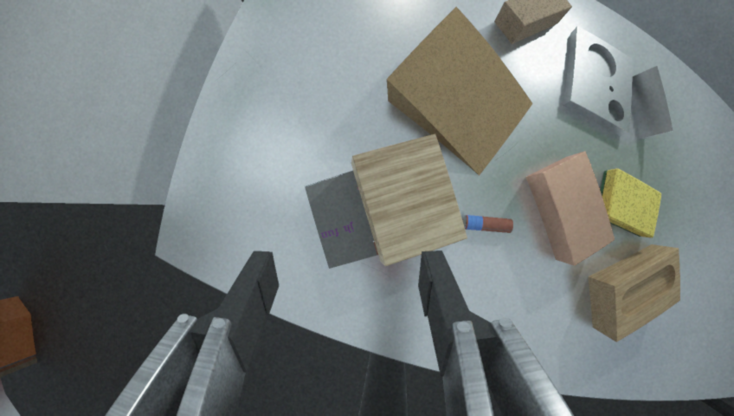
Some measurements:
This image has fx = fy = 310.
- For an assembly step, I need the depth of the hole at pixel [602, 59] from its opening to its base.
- 1.1 centimetres.
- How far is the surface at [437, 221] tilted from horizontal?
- 10°.
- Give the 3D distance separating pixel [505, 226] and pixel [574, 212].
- 7.1 centimetres.
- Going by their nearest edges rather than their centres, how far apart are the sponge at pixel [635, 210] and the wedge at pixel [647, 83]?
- 6.3 centimetres.
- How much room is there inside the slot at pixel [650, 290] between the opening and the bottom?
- 1.0 centimetres.
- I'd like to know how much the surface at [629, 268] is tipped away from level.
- 90°.
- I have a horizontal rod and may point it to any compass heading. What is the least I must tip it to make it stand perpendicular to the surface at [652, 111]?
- 11°.
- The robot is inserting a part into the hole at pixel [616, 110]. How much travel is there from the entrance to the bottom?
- 1.4 centimetres.
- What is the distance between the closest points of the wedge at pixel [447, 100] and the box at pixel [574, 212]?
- 4.0 centimetres.
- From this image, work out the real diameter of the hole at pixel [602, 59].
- 4.6 centimetres.
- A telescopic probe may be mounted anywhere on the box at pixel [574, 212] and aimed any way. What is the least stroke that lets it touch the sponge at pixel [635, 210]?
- 1.1 centimetres.
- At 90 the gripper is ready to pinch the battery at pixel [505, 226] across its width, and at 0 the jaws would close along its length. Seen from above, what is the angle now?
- 6°.
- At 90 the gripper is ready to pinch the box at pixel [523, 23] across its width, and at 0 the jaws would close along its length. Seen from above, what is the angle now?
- 30°.
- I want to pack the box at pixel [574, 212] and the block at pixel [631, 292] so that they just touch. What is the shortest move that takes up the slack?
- 4.0 centimetres.
